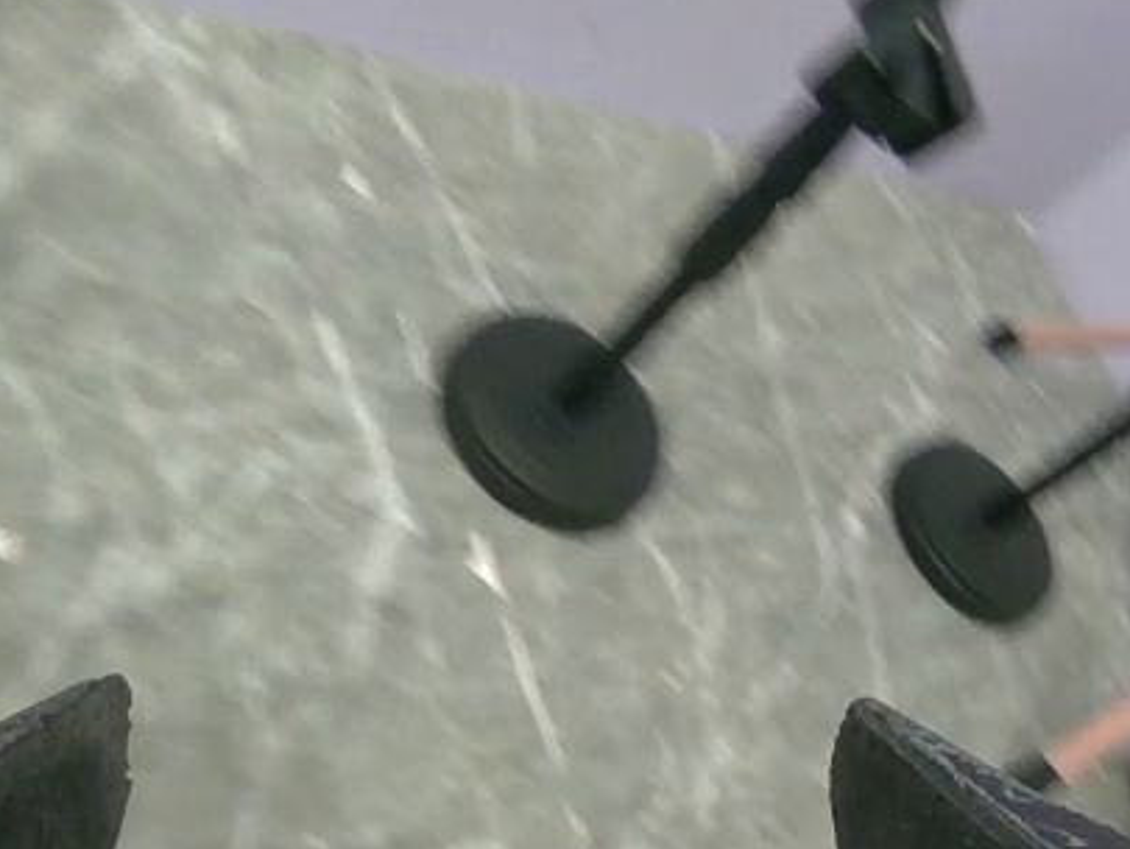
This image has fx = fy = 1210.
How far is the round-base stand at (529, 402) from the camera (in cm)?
50.9
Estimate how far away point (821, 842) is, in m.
0.494
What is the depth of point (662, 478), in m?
0.553
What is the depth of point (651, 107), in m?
0.701
